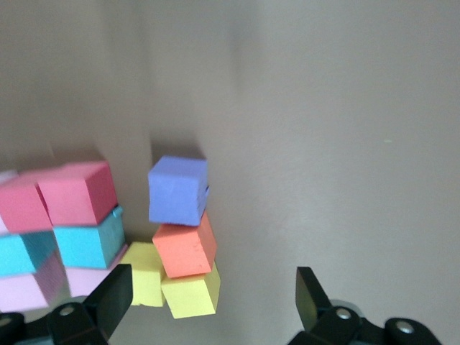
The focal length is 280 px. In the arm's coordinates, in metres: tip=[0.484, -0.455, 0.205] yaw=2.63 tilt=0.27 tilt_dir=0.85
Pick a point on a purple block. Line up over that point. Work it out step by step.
Purple block: at (179, 191)
Going straight down, the gripper lands at: (233, 167)
Offset right in the picture ≈ -0.057 m
Offset up in the picture ≈ -0.007 m
Picture right, in the arm's axes = (cos(yaw), sin(yaw)) = (cos(2.63), sin(2.63)) = (-0.872, 0.490)
Picture up, in the arm's axes = (-sin(yaw), cos(yaw)) = (-0.490, -0.872)
Move = offset right × picture right + offset up × picture up = -0.057 × (-0.872, 0.490) + (-0.007) × (-0.490, -0.872) = (0.053, -0.022) m
New position = tip + move = (0.484, -0.455) + (0.053, -0.022) = (0.537, -0.477) m
Length of the move = √(0.053² + (-0.022)²) = 0.057 m
Lined up already (within 0.02 m)? 0.057 ≥ 0.02, so no
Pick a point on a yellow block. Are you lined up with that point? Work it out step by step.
Yellow block: at (190, 291)
Going straight down, the gripper lands at: (233, 167)
Offset right in the picture ≈ -0.053 m
Offset up in the picture ≈ -0.141 m
Picture right, in the arm's axes = (cos(yaw), sin(yaw)) = (cos(2.63), sin(2.63)) = (-0.872, 0.490)
Picture up, in the arm's axes = (-sin(yaw), cos(yaw)) = (-0.490, -0.872)
Move = offset right × picture right + offset up × picture up = -0.053 × (-0.872, 0.490) + (-0.141) × (-0.490, -0.872) = (0.115, 0.097) m
New position = tip + move = (0.484, -0.455) + (0.115, 0.097) = (0.599, -0.358) m
Length of the move = √(0.115² + 0.097²) = 0.150 m
Lined up (within 0.02 m)? 0.150 ≥ 0.02, so no
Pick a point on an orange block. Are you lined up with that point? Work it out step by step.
Orange block: at (185, 248)
Going straight down, the gripper lands at: (233, 167)
Offset right in the picture ≈ -0.056 m
Offset up in the picture ≈ -0.080 m
Picture right, in the arm's axes = (cos(yaw), sin(yaw)) = (cos(2.63), sin(2.63)) = (-0.872, 0.490)
Picture up, in the arm's axes = (-sin(yaw), cos(yaw)) = (-0.490, -0.872)
Move = offset right × picture right + offset up × picture up = -0.056 × (-0.872, 0.490) + (-0.080) × (-0.490, -0.872) = (0.088, 0.042) m
New position = tip + move = (0.484, -0.455) + (0.088, 0.042) = (0.572, -0.413) m
Length of the move = √(0.088² + 0.042²) = 0.098 m
Lined up (within 0.02 m)? 0.098 ≥ 0.02, so no
